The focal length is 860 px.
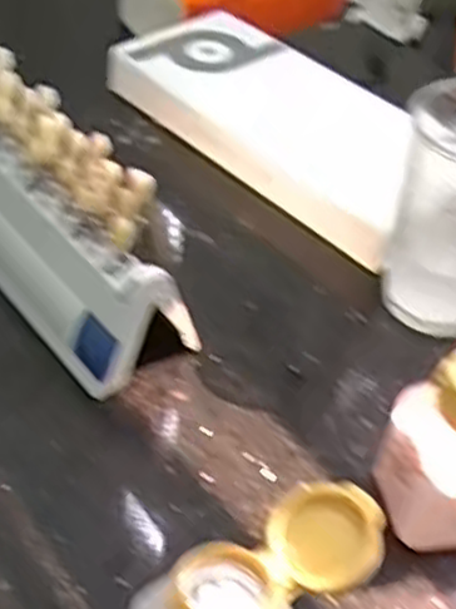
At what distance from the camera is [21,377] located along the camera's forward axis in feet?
1.19

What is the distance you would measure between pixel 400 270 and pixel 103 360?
0.14 metres

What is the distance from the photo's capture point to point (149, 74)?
0.52m

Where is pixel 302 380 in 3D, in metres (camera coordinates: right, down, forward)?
(0.033, 0.034, 0.381)

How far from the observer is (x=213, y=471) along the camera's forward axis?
33.5 centimetres

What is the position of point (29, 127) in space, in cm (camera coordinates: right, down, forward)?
(-8.4, -7.4, 37.2)

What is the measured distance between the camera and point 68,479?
1.074ft

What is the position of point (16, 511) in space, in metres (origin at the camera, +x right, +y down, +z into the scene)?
(-0.079, 0.077, 0.311)

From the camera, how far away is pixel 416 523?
307 millimetres

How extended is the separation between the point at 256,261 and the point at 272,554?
8.28 inches

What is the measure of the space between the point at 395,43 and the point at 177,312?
0.38 m

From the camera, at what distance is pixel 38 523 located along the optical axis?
0.31m

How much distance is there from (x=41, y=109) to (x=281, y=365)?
0.490 ft

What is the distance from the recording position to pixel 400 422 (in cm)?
31.0

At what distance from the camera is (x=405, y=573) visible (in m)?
0.31

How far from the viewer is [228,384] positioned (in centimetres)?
37.1
